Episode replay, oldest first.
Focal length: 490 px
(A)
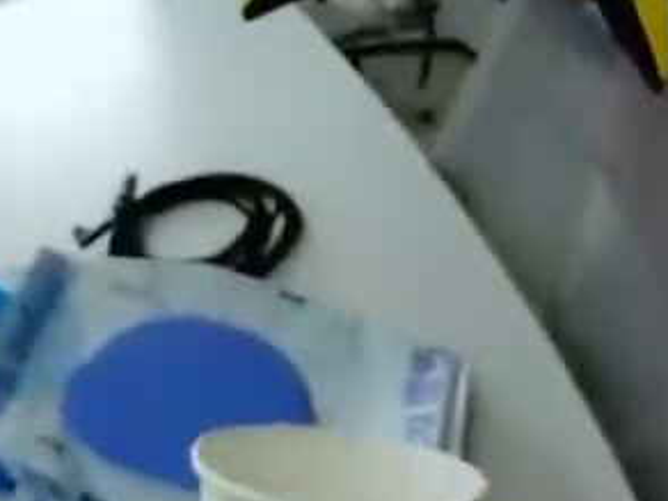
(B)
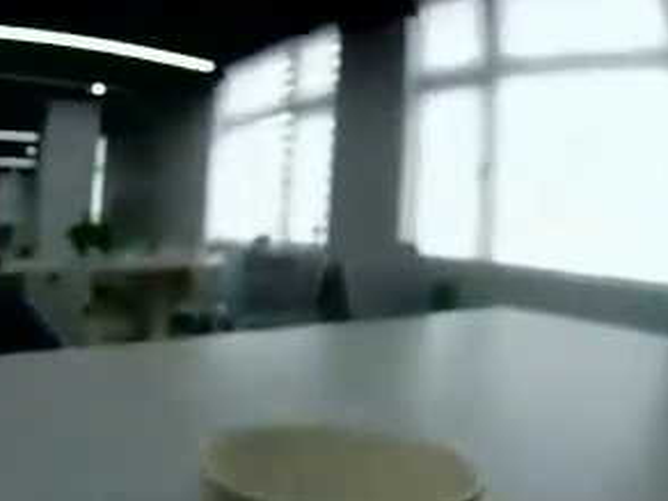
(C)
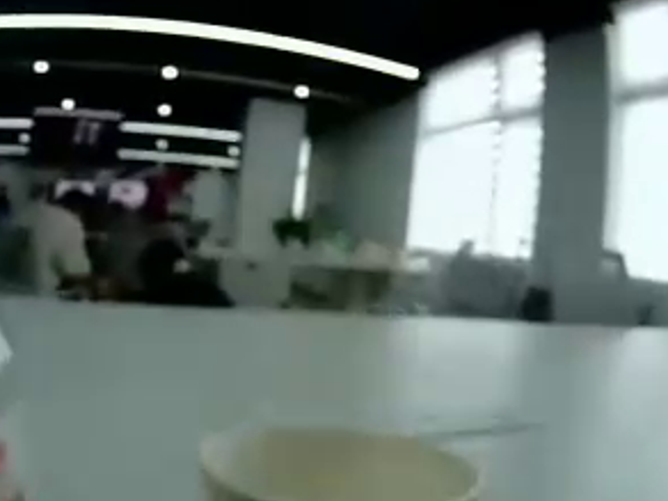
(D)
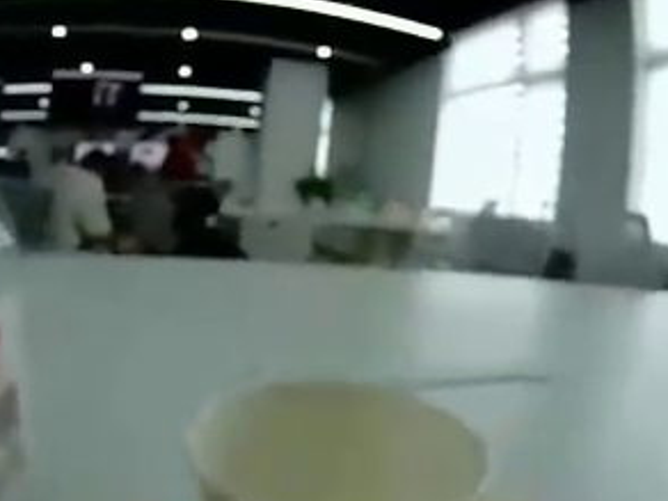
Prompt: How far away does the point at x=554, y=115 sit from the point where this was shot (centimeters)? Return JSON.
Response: {"value_cm": 322.1}

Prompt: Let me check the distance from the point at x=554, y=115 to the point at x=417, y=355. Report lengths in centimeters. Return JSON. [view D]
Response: {"value_cm": 336.7}

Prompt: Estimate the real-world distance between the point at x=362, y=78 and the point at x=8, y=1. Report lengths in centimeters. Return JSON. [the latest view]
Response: {"value_cm": 425.6}

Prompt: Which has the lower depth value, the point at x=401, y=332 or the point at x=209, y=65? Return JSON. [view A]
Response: {"value": "point at x=401, y=332"}

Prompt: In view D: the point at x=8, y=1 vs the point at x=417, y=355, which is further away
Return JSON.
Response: {"value": "point at x=8, y=1"}

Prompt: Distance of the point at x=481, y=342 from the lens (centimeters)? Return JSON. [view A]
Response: {"value_cm": 21.5}

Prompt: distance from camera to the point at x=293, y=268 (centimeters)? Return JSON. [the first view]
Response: {"value_cm": 25.3}

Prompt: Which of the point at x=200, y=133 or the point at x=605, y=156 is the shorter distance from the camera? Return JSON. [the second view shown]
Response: {"value": "point at x=605, y=156"}

